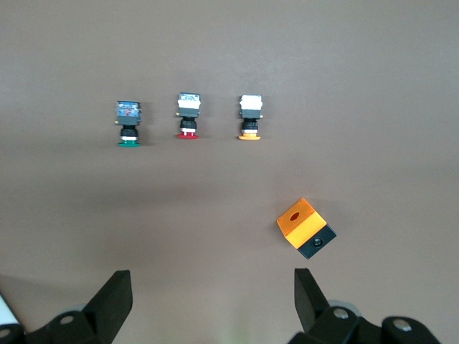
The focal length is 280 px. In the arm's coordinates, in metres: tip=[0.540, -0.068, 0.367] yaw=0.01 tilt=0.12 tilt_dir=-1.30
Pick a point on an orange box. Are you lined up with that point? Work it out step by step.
Orange box: pixel (305, 226)
Going straight down, the gripper lands at: (217, 159)
Gap right in the picture ≈ 0.154 m
Gap up in the picture ≈ -0.110 m
Picture right, in the arm's axes = (cos(yaw), sin(yaw)) = (cos(0.01), sin(0.01)) = (1.000, 0.010)
Picture up, in the arm's axes = (-sin(yaw), cos(yaw)) = (-0.010, 1.000)
Move = gap right * picture right + gap up * picture up = 0.154 * (1.000, 0.010) + (-0.110) * (-0.010, 1.000) = (0.155, -0.108) m
New position = tip + move = (0.540, -0.068) + (0.155, -0.108) = (0.695, -0.176) m
Length of the move = sqrt(0.155^2 + (-0.108)^2) = 0.189 m
Lined up (within 0.02 m)? 0.189 >= 0.02, so no
